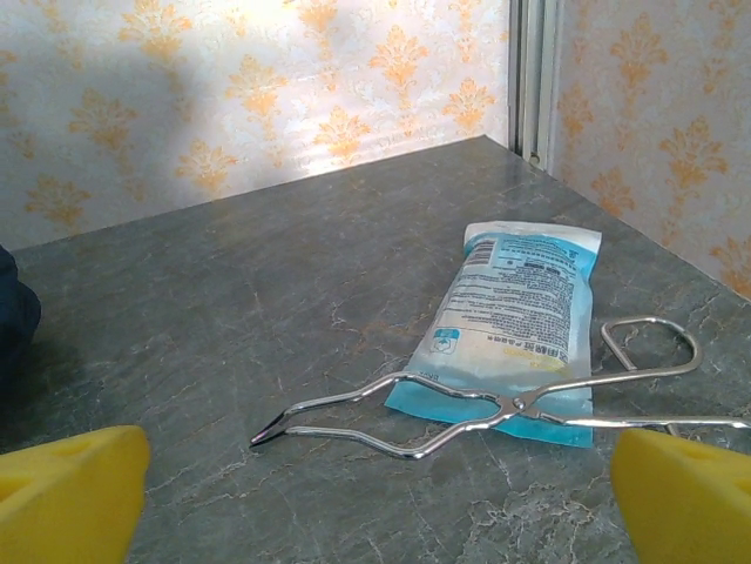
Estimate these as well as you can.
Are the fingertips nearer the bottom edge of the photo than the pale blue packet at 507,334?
Yes.
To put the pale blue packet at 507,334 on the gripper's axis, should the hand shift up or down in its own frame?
down
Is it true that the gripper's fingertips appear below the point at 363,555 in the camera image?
No.
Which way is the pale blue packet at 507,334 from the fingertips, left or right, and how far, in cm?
6.8 right
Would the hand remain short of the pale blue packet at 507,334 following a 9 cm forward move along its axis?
Yes.
